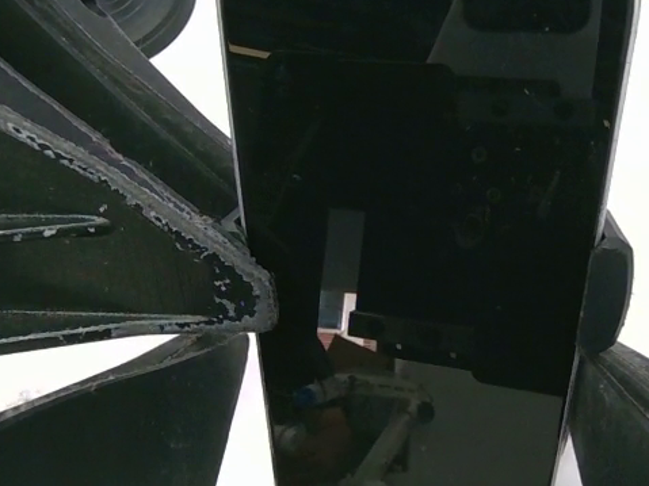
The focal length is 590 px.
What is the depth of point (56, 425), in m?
0.08
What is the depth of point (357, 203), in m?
0.11
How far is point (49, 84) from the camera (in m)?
0.12
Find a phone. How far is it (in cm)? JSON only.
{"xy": [427, 58], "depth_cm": 9.7}
